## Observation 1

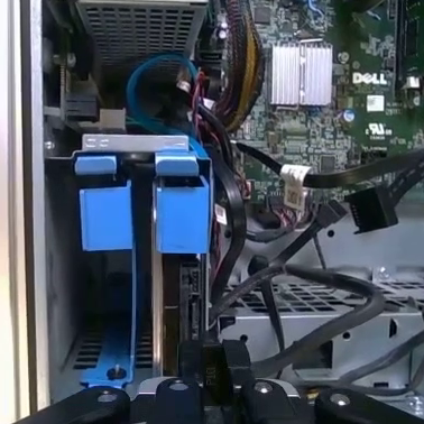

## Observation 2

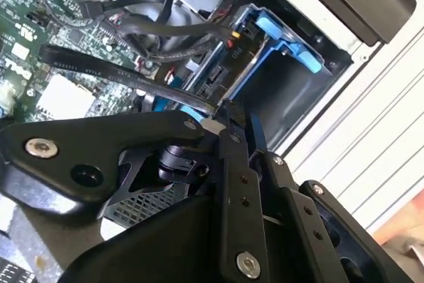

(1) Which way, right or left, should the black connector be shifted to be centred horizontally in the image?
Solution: right
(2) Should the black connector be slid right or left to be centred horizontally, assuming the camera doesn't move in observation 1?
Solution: left
